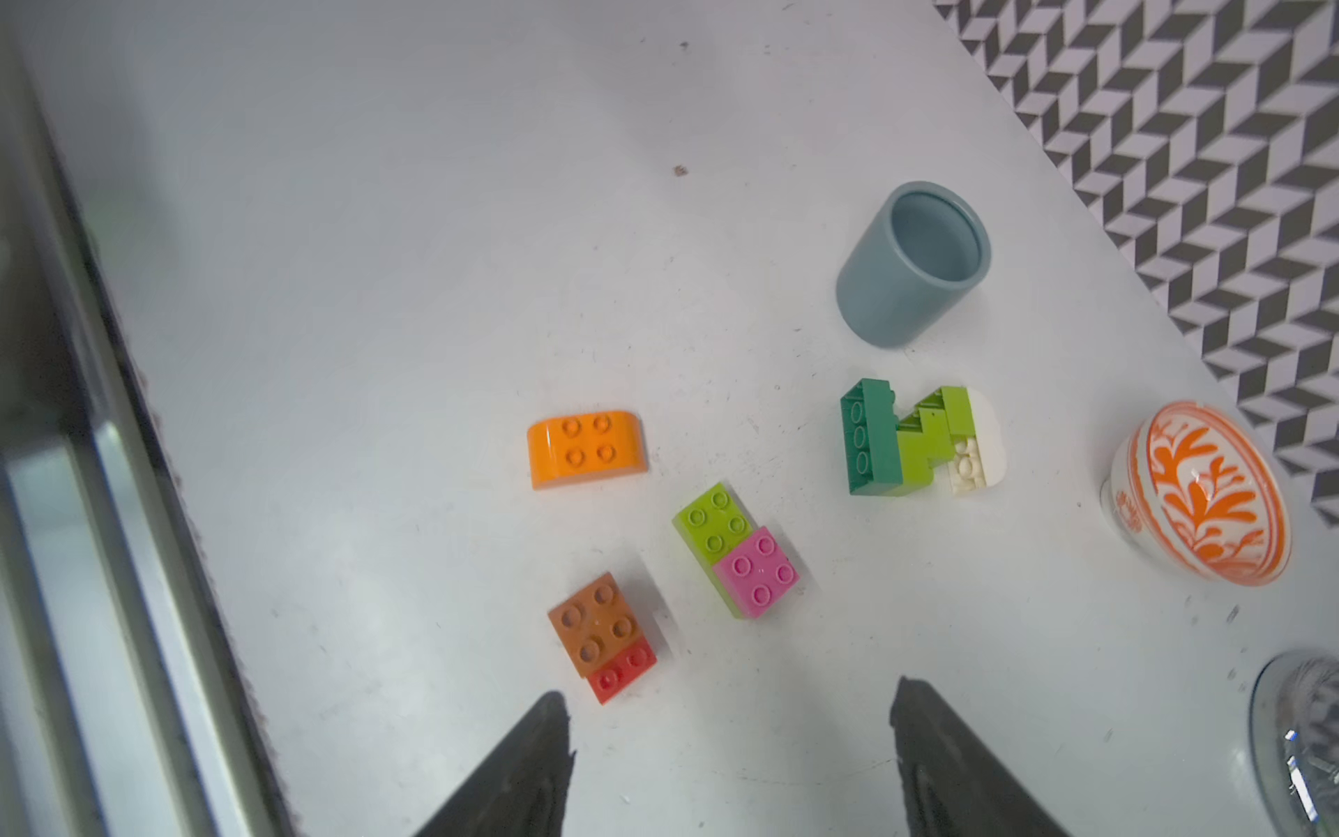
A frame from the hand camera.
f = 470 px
1.9 cm wide hole, the orange brick at (586, 447) pass or not nope
Measure longest side of the orange brick at (586, 447). (in centimeters) roughly 6.2 cm
